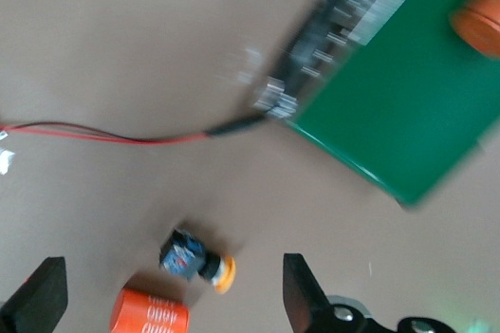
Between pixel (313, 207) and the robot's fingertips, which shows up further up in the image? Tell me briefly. In the image, pixel (313, 207) appears further up.
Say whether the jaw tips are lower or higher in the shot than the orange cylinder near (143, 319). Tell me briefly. The jaw tips are higher in the shot.
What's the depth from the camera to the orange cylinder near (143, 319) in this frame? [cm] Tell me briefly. Depth: 39.7 cm.
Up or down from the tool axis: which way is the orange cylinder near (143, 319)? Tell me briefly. Shift down.
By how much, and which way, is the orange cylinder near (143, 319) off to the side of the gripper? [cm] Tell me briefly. Looks like 5.2 cm left.
